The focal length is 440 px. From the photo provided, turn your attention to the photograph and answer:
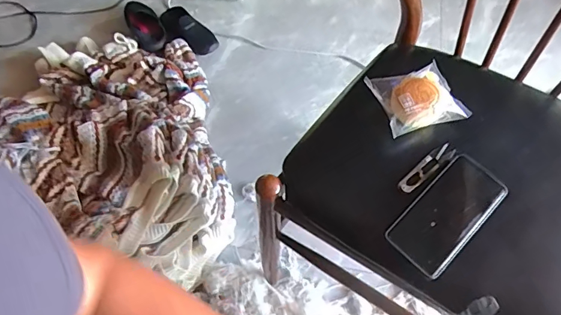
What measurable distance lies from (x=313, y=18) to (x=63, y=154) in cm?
80.5

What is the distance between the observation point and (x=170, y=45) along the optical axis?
1.174 meters

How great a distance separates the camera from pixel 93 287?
295 mm

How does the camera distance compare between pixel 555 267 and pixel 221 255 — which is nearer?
pixel 555 267

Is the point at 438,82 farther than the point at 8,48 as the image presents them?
No

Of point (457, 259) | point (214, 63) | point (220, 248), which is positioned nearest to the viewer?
point (457, 259)

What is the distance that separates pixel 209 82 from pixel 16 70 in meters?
0.502

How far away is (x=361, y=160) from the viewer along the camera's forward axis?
2.082 feet

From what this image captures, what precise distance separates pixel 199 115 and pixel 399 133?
2.034 ft

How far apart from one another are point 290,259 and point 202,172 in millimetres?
262

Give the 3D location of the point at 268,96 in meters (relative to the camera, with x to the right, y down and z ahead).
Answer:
(-0.031, -0.162, 1.169)

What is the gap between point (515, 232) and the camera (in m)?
0.525

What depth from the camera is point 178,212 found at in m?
0.865

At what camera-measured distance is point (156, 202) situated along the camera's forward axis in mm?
865

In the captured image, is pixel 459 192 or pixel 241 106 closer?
pixel 459 192

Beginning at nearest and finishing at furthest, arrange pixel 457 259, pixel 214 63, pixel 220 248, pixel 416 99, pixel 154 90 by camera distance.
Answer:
pixel 457 259 → pixel 416 99 → pixel 220 248 → pixel 154 90 → pixel 214 63

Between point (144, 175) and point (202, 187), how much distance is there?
0.386 ft

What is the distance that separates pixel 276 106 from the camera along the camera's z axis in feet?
3.726

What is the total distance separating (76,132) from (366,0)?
92.2 cm

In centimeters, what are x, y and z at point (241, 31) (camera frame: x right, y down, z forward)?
(-11.5, -37.1, 128.9)

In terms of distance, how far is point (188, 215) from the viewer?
0.868 m

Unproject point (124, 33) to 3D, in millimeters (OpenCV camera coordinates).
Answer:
(-423, -337, 1188)

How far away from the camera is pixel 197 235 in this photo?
882 mm
